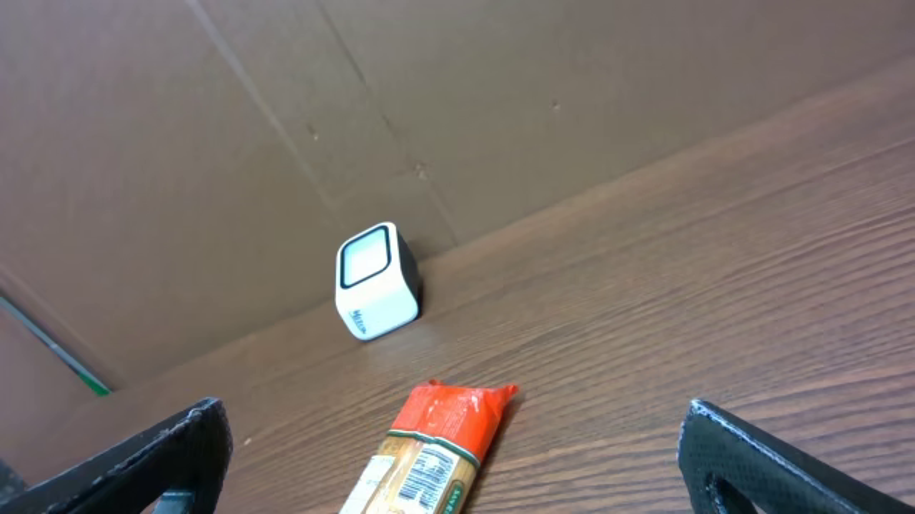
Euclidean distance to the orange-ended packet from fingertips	23 cm
